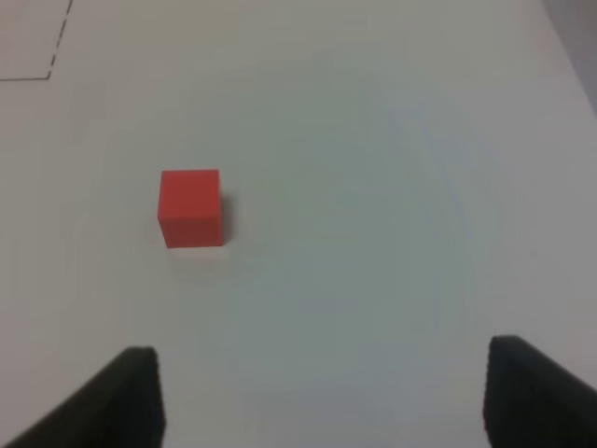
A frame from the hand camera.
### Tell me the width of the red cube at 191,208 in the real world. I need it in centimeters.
4.3 centimeters.

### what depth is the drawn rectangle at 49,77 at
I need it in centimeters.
51.7 centimeters.

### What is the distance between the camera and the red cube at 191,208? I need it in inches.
15.0 inches.

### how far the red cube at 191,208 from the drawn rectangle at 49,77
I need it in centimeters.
24.0 centimeters.

